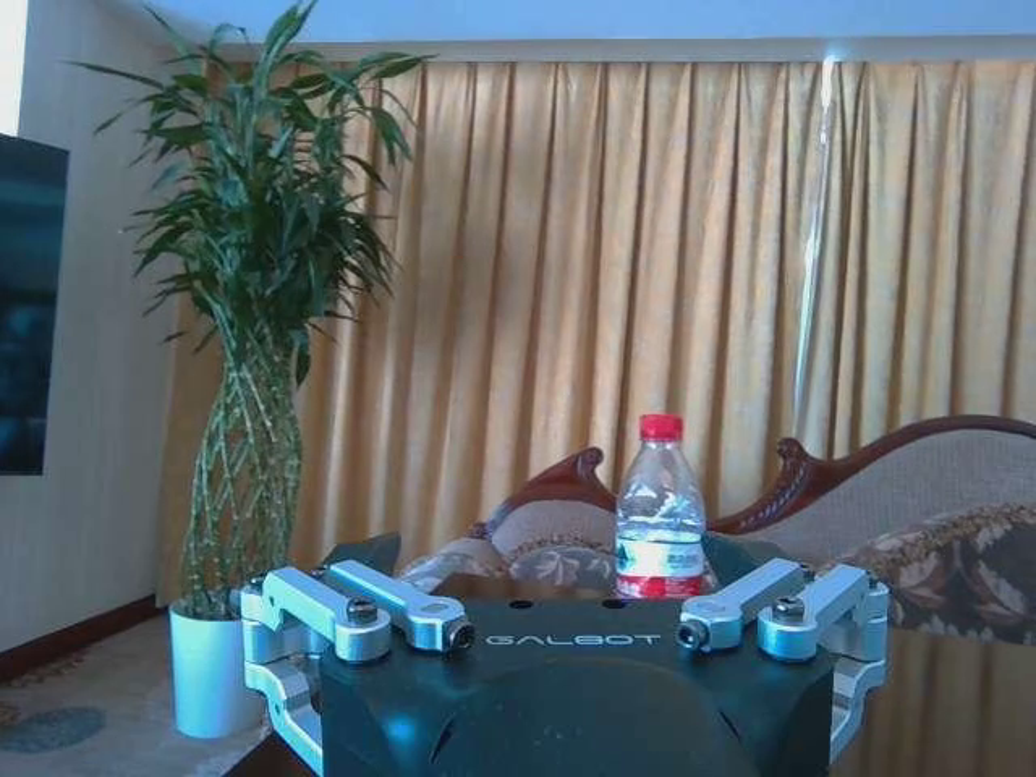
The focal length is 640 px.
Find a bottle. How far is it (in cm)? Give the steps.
Pixel: (662, 525)
Edge pixels: (617, 508), (703, 508)
Span in the image = 703 − 617 = 86 px
Actual span ≈ 6.3 cm
Depth = focal length × actual span / span in the image = 640 × 6.3 / 86 = 46.9 cm
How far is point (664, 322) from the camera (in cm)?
237.2
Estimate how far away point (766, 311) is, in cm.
231.1
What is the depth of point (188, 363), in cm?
263.7
